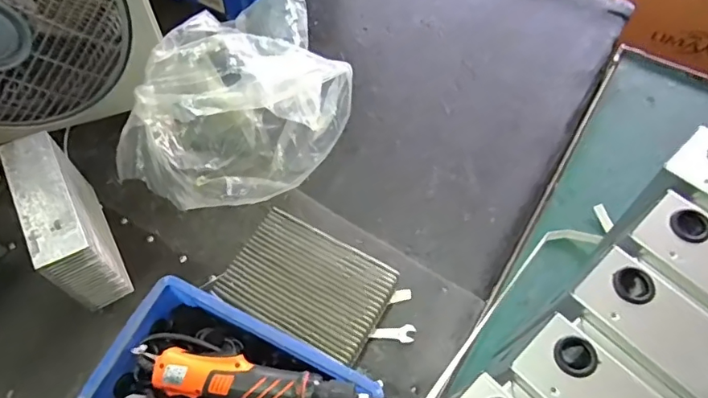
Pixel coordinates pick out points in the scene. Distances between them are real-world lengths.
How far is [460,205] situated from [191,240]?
38.4 cm

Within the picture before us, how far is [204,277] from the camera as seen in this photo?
68.1 cm

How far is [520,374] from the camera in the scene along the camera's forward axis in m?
0.386

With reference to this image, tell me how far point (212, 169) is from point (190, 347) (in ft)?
0.838

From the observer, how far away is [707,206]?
46.3 centimetres

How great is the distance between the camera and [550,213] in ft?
2.409

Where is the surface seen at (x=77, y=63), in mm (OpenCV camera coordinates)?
(-364, -179, 655)

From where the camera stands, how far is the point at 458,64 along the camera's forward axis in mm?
852

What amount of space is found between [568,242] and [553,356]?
34.6 centimetres

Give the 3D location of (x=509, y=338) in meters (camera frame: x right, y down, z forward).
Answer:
(0.190, 0.173, 0.645)

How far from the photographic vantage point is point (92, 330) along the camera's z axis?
2.073 ft

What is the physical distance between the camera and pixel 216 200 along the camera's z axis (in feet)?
2.262

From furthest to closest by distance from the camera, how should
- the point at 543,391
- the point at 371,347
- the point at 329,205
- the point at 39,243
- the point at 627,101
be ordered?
the point at 627,101 > the point at 329,205 > the point at 371,347 > the point at 39,243 > the point at 543,391

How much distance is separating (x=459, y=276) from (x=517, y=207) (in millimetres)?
132

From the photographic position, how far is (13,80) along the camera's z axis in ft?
2.115

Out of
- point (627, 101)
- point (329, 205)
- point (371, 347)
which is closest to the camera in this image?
point (371, 347)

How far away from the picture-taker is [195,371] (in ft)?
1.741

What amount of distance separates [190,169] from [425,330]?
37.9cm

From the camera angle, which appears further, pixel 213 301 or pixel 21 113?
pixel 21 113

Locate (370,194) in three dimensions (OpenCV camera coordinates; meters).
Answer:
(0.022, -0.005, 0.739)

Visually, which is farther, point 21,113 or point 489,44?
point 489,44

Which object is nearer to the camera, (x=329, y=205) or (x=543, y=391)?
(x=543, y=391)

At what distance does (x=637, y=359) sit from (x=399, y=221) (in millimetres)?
366
